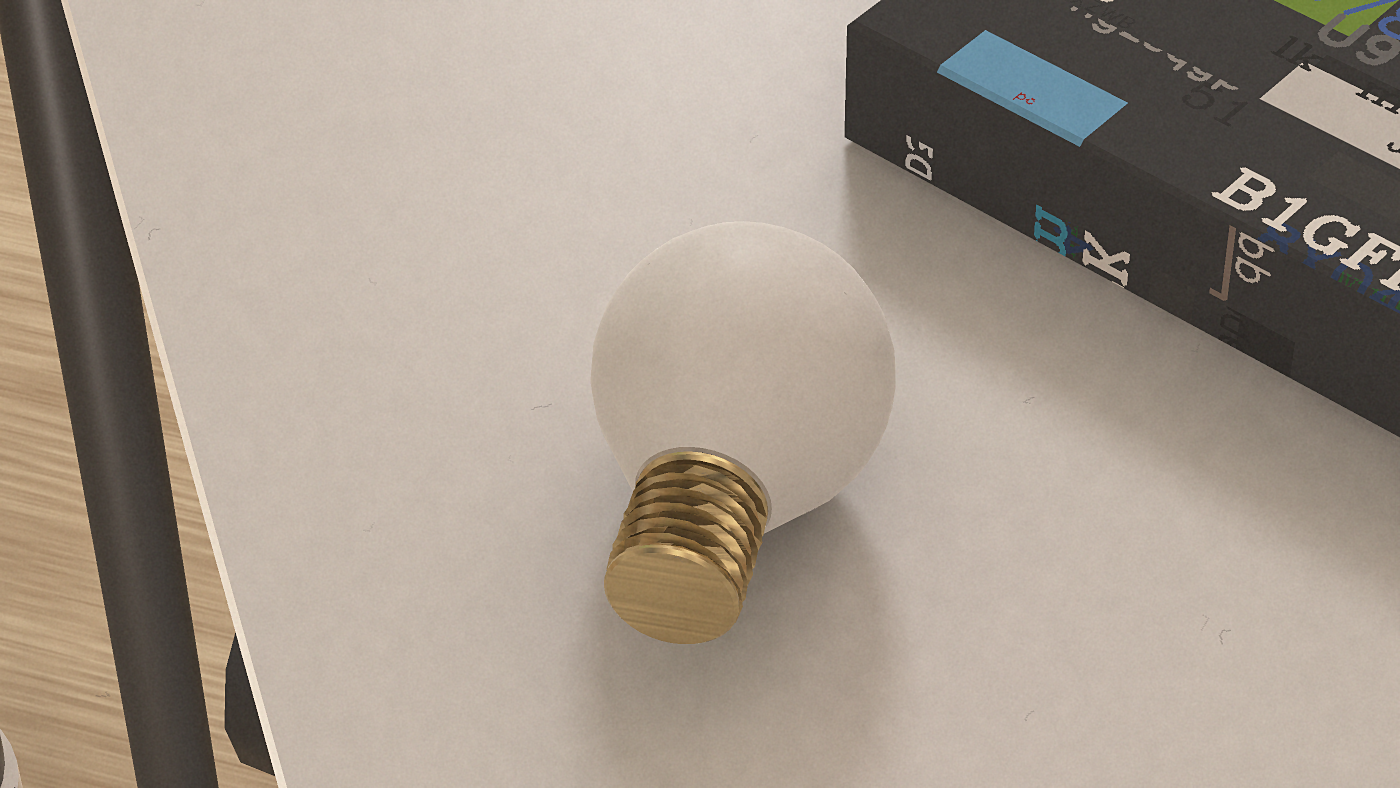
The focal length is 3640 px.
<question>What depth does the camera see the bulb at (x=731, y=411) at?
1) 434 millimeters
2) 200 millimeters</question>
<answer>1</answer>
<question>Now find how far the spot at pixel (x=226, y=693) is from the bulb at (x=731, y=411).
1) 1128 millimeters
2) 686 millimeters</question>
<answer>2</answer>
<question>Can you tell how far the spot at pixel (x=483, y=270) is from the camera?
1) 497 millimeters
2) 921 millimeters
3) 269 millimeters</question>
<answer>1</answer>
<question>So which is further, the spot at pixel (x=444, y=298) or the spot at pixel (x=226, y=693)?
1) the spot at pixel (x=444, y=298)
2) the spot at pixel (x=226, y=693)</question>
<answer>2</answer>
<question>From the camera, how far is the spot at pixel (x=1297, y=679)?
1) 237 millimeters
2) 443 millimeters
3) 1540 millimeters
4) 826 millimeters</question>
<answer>2</answer>
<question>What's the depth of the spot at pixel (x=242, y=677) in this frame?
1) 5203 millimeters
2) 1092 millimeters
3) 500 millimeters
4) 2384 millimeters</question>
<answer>2</answer>
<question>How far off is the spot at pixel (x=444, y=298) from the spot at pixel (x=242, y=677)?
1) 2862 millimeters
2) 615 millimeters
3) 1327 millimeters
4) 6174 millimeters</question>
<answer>2</answer>
